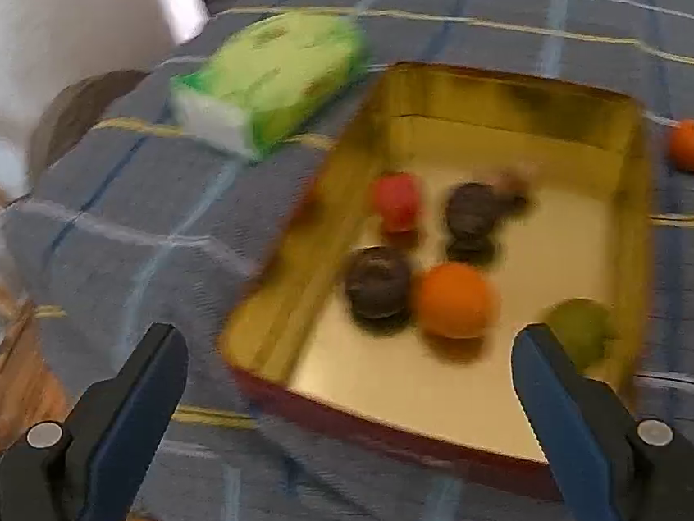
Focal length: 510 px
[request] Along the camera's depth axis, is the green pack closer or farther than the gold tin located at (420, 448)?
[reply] farther
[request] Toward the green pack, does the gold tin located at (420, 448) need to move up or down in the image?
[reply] up
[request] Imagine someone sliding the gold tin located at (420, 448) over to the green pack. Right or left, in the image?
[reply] left
